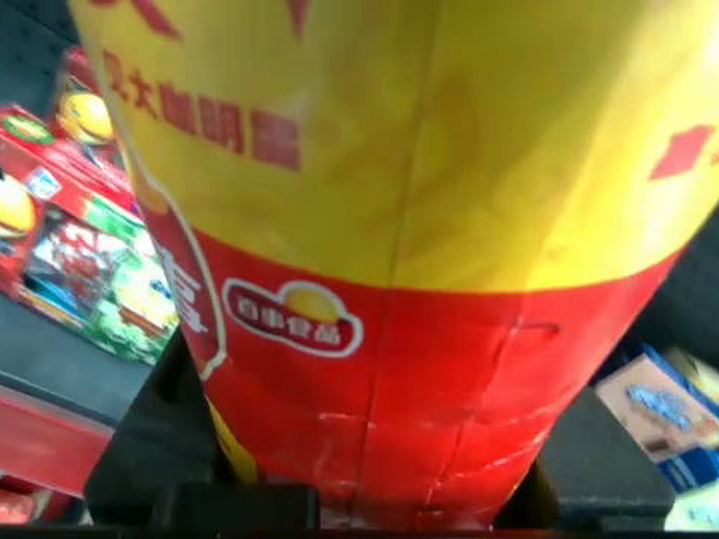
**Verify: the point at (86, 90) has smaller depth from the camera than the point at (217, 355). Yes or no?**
No

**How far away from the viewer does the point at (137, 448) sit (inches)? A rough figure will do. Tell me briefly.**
Around 3 inches.

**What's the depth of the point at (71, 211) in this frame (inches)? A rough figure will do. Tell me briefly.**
About 9 inches.

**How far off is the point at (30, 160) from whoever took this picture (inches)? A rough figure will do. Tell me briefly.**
9 inches, roughly.

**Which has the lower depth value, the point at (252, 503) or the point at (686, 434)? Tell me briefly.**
Looks like the point at (252, 503).

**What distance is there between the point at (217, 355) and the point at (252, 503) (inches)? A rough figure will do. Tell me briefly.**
About 1 inch apart.

